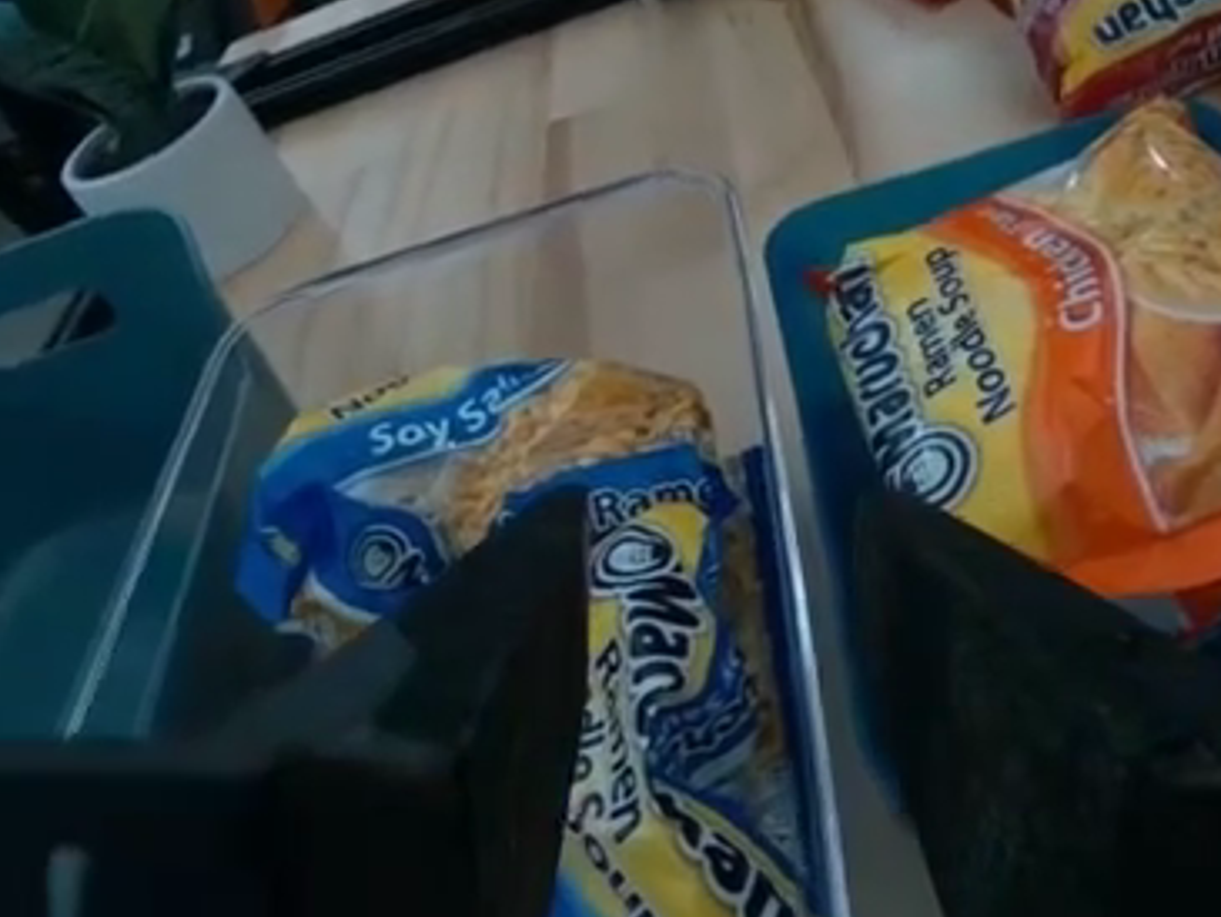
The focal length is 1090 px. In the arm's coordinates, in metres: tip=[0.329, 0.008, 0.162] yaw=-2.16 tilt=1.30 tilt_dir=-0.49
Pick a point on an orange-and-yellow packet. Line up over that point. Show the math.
Orange-and-yellow packet: at (1115, 339)
Going straight down, the gripper lands: below the picture
Error right in the picture ≈ 0.066 m
Error up in the picture ≈ 0.109 m
Picture right, in the arm's axes = (cos(yaw), sin(yaw)) = (cos(-2.16), sin(-2.16)) = (-0.556, -0.831)
Picture up, in the arm's axes = (-sin(yaw), cos(yaw)) = (0.831, -0.556)
Move = error right × picture right + error up × picture up = 0.066 × (-0.556, -0.831) + 0.109 × (0.831, -0.556) = (0.054, -0.115) m
Target = tip + move = (0.329, 0.008) + (0.054, -0.115) = (0.383, -0.107) m
Distance to move = √(0.054² + (-0.115)²) = 0.127 m
Already lined up (within 0.02 m)? 0.127 ≥ 0.02, so no
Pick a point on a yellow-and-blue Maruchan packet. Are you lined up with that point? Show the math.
Yellow-and-blue Maruchan packet: at (423, 460)
Going straight down, the gripper lands: below the picture
Error right in the picture ≈ -0.093 m
Error up in the picture ≈ 0.119 m
Picture right, in the arm's axes = (cos(yaw), sin(yaw)) = (cos(-2.16), sin(-2.16)) = (-0.556, -0.831)
Picture up, in the arm's axes = (-sin(yaw), cos(yaw)) = (0.831, -0.556)
Move = error right × picture right + error up × picture up = -0.093 × (-0.556, -0.831) + 0.119 × (0.831, -0.556) = (0.151, 0.011) m
Target = tip + move = (0.329, 0.008) + (0.151, 0.011) = (0.480, 0.019) m
Distance to move = √(0.151² + 0.011²) = 0.151 m
Lined up (within 0.02 m)? 0.151 ≥ 0.02, so no
